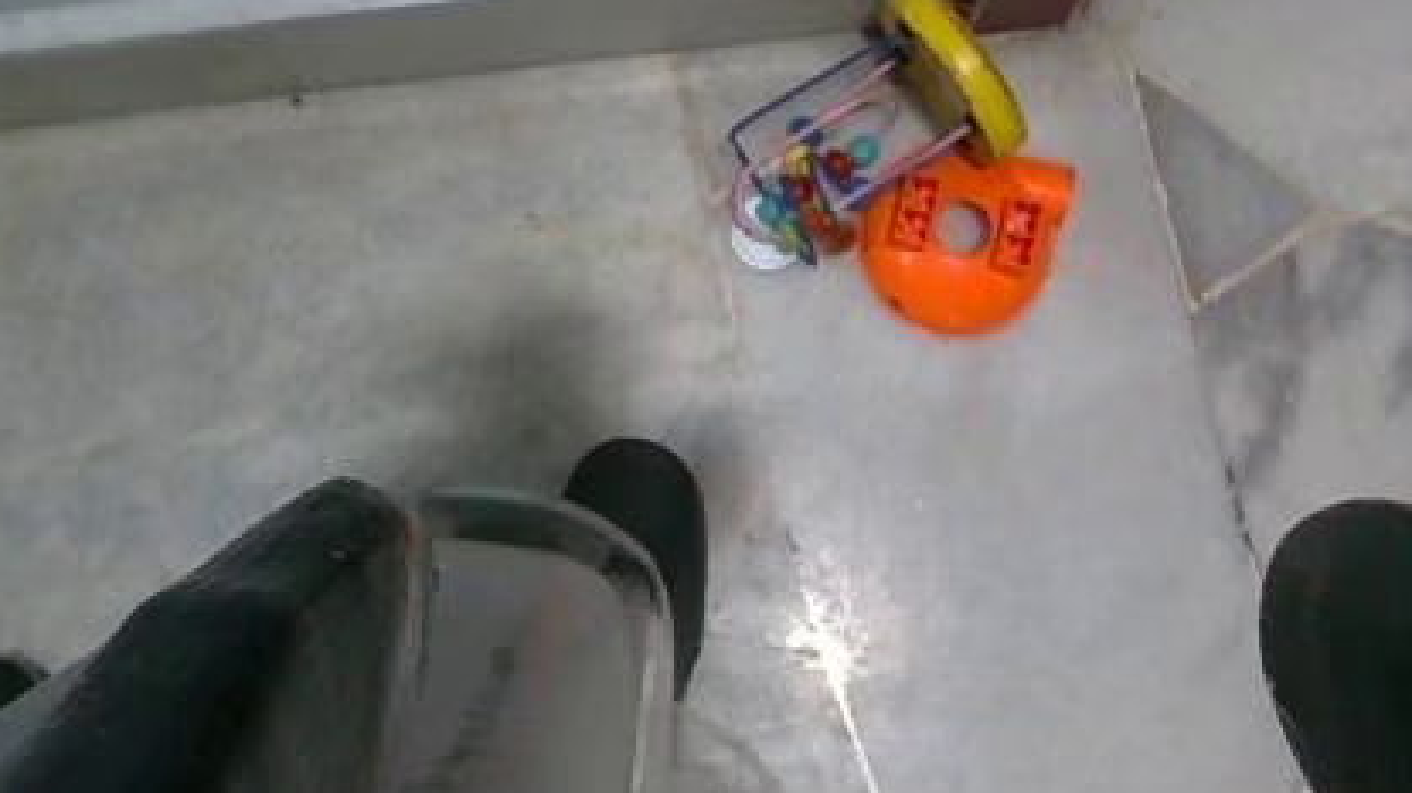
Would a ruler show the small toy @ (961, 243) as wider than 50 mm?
yes
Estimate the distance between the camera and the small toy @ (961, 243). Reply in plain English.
The camera is separated from the small toy @ (961, 243) by 636 mm.
